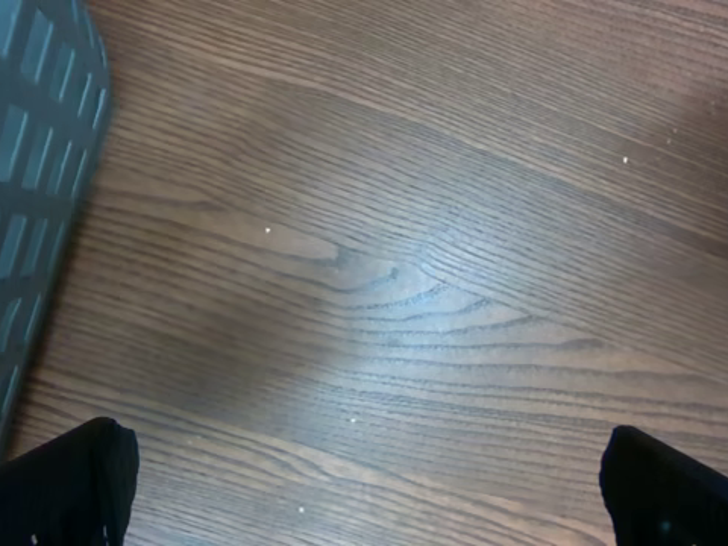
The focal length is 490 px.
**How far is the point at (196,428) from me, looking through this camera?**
29.2 cm

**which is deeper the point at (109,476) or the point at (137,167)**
the point at (137,167)

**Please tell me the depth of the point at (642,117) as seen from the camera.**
33.0 cm

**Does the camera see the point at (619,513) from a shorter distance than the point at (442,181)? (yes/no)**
yes

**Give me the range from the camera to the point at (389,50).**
30.7 cm

